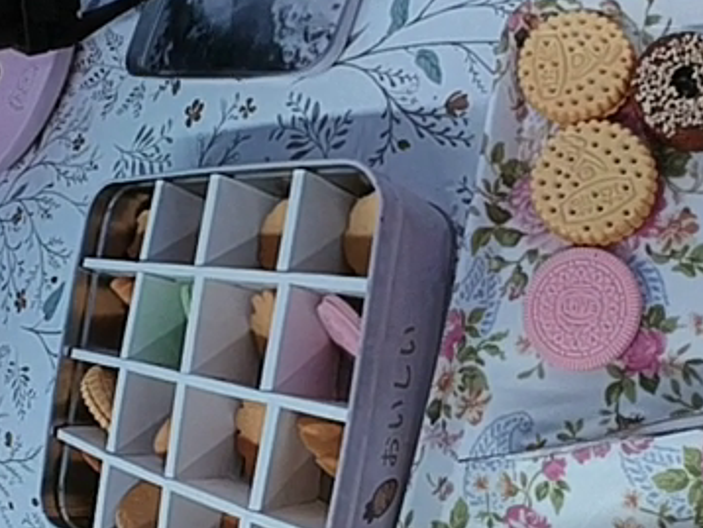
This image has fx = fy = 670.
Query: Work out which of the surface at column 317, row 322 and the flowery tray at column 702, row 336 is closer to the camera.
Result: the flowery tray at column 702, row 336
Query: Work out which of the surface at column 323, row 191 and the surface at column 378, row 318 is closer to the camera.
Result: the surface at column 378, row 318
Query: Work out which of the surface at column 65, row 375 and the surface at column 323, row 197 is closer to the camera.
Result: the surface at column 323, row 197
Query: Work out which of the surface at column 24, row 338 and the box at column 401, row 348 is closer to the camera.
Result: the box at column 401, row 348
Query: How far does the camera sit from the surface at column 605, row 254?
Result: 0.224 m
